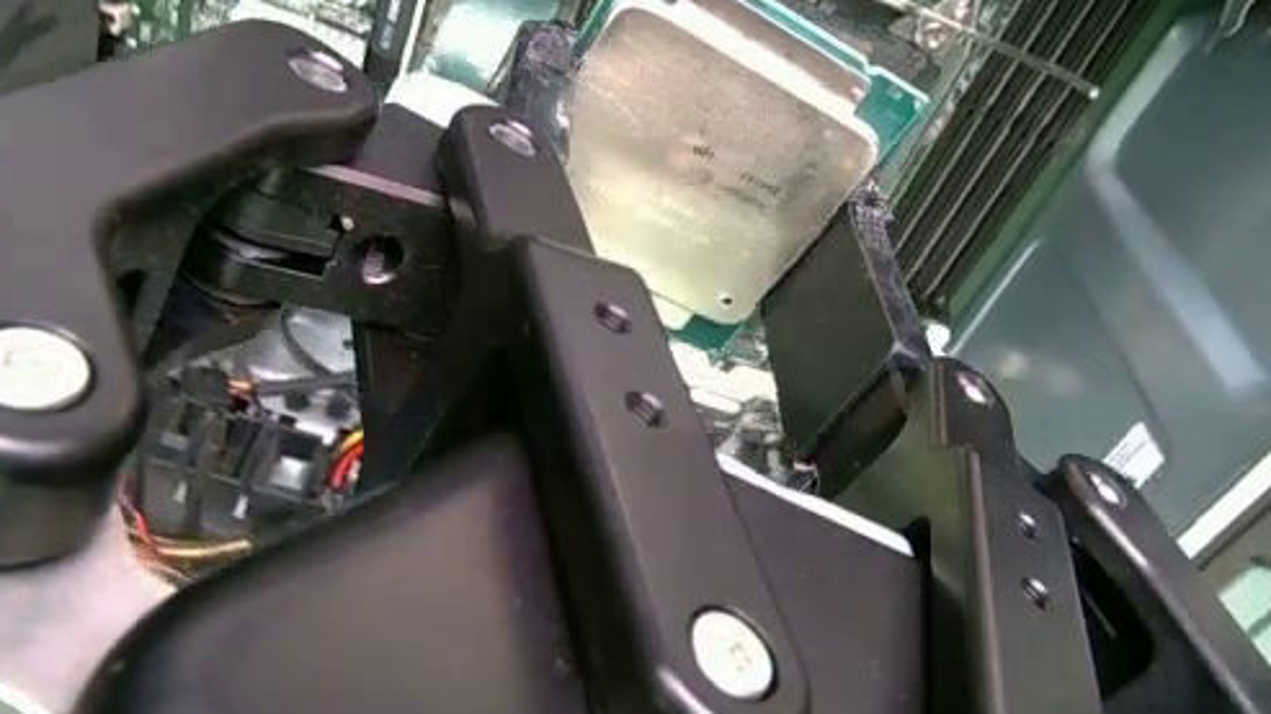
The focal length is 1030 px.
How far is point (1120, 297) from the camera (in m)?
0.301
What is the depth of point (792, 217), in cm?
15.2
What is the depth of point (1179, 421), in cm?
26.3
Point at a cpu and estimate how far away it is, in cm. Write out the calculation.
Pixel: (715, 148)
Opposite edges: (579, 61), (829, 221)
Size in the image = √((829 - 579)² + (221 - 61)²) = 297 px
Actual size ≈ 4.4 cm
Distance from the camera = focal length × actual size / size in the image = 1030 × 4.4 / 297 = 15.3 cm
